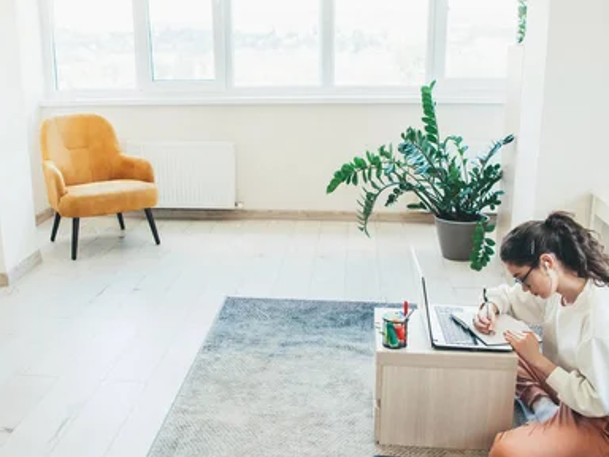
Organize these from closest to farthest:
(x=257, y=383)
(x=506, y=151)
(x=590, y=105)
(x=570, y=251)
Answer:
(x=570, y=251)
(x=257, y=383)
(x=590, y=105)
(x=506, y=151)

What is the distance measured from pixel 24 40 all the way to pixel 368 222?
276 cm

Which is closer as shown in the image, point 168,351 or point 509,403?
point 509,403

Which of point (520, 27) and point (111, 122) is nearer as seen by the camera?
point (520, 27)

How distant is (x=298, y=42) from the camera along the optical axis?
5.83 metres

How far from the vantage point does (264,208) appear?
5.98m

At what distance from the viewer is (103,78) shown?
6002 mm

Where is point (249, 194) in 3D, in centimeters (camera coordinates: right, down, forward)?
(-41, -25, 597)

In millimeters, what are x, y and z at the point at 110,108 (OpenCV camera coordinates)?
(-1429, -879, 5889)

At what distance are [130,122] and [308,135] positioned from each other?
1313mm

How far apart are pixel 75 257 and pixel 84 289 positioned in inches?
24.6

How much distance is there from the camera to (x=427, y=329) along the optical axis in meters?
2.80

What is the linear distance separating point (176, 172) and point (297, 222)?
953mm

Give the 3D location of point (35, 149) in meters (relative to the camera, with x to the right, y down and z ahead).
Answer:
(-1.97, -0.57, 5.83)

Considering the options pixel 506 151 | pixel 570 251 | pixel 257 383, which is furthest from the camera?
pixel 506 151

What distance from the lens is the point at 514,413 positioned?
9.61 feet

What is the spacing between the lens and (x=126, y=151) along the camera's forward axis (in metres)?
5.86

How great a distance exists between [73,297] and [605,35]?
9.80 feet

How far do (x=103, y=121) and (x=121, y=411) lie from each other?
2.90m

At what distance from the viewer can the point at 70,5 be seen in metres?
5.91

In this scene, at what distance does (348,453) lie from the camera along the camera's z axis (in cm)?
270

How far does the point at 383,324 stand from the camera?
8.95ft

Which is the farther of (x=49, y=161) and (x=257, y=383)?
(x=49, y=161)
